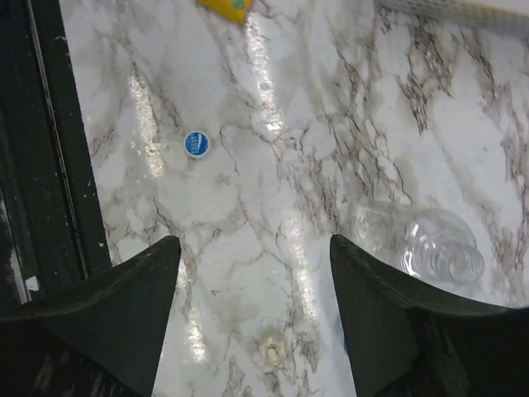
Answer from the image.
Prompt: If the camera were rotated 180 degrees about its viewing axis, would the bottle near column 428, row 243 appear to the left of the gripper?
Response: yes

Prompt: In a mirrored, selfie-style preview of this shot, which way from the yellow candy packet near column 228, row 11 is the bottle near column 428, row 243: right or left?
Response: left

